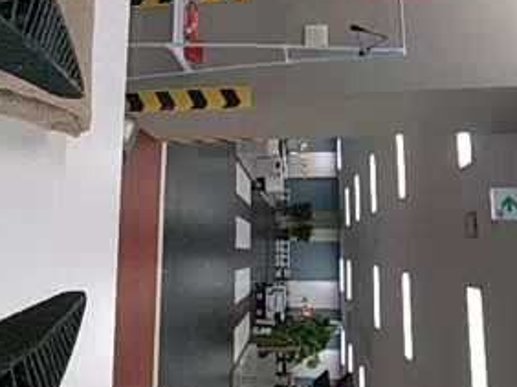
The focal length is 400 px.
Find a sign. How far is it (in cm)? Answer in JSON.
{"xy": [508, 199], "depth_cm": 275.1}
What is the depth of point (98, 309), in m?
0.507
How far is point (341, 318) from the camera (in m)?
9.892
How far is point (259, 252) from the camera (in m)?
9.775
